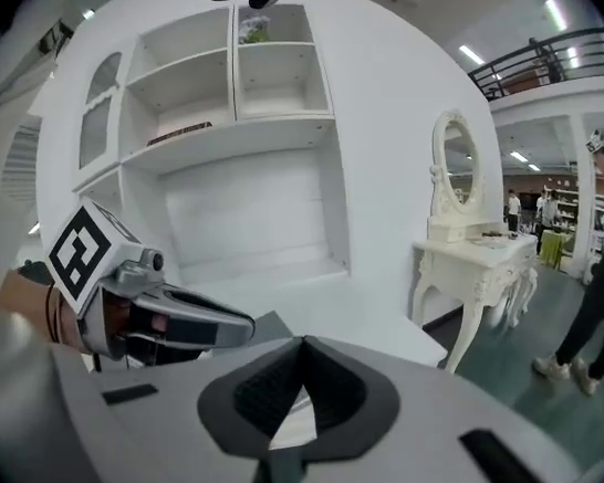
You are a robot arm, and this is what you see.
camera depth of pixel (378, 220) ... 31.5 inches
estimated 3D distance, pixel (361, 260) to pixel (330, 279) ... 13.3 inches
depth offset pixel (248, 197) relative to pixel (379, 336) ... 16.4 inches
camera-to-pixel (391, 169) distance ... 30.3 inches
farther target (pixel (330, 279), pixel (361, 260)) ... pixel (361, 260)
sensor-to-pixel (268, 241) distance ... 28.5 inches
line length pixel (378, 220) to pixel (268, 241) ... 21.7 inches
